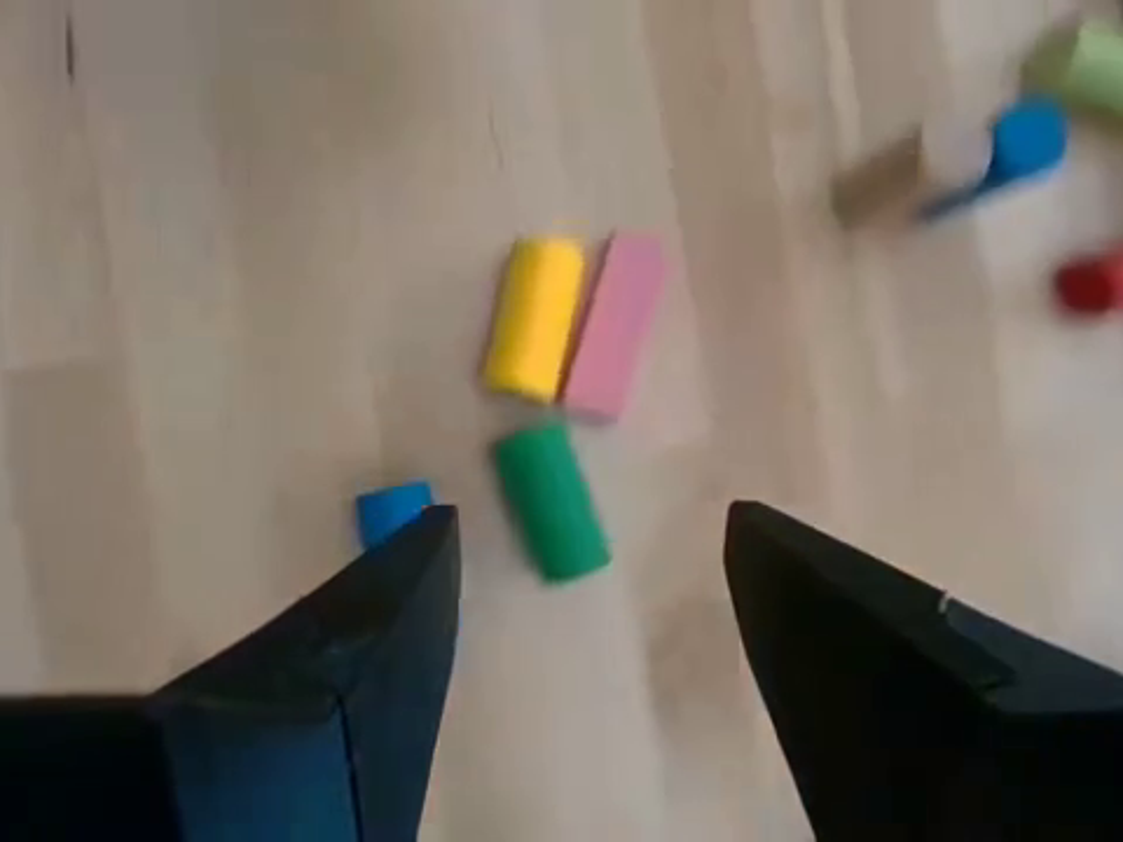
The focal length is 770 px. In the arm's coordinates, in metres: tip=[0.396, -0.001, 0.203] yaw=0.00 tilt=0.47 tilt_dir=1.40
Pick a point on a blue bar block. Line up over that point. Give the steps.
Blue bar block: pixel (387, 506)
Where the gripper would land: (493, 520)
Gap right in the picture ≈ -0.041 m
Gap up in the picture ≈ 0.006 m
Picture right, in the arm's axes = (cos(yaw), sin(yaw)) = (cos(0.00), sin(0.00)) = (1.000, 0.000)
Picture up, in the arm's axes = (-sin(yaw), cos(yaw)) = (0.000, 1.000)
Move = gap right × picture right + gap up × picture up = -0.041 × (1.000, 0.000) + 0.006 × (0.000, 1.000) = (-0.041, 0.006) m
Target = tip + move = (0.396, -0.001) + (-0.041, 0.006) = (0.355, 0.005) m
Length of the move = √((-0.041)² + 0.006²) = 0.041 m
Already lined up (within 0.02 m)? 0.041 ≥ 0.02, so no
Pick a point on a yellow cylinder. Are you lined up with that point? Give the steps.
Yellow cylinder: pixel (543, 279)
Where the gripper would land: (493, 520)
Gap right in the picture ≈ 0.017 m
Gap up in the picture ≈ 0.093 m
Picture right, in the arm's axes = (cos(yaw), sin(yaw)) = (cos(0.00), sin(0.00)) = (1.000, 0.000)
Picture up, in the arm's axes = (-sin(yaw), cos(yaw)) = (0.000, 1.000)
Move = gap right × picture right + gap up × picture up = 0.017 × (1.000, 0.000) + 0.093 × (0.000, 1.000) = (0.017, 0.093) m
Target = tip + move = (0.396, -0.001) + (0.017, 0.093) = (0.413, 0.092) m
Length of the move = √(0.017² + 0.093²) = 0.095 m
Lined up (within 0.02 m)? 0.095 ≥ 0.02, so no
